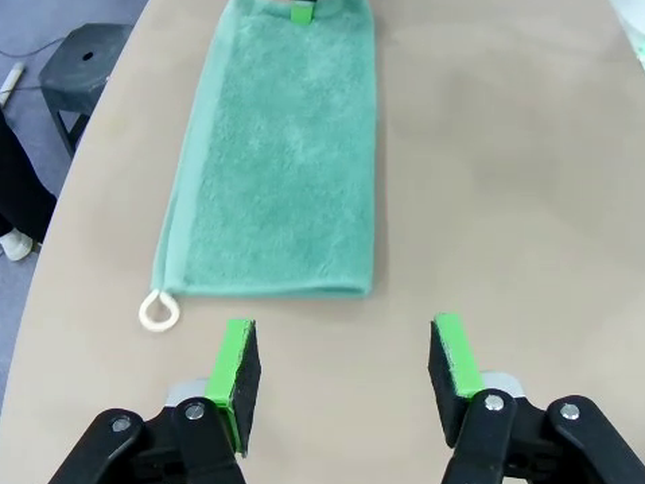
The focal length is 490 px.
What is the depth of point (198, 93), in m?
0.453
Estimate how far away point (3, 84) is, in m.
1.729
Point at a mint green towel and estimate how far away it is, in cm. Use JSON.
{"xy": [271, 206], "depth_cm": 39.0}
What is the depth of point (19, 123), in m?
1.610
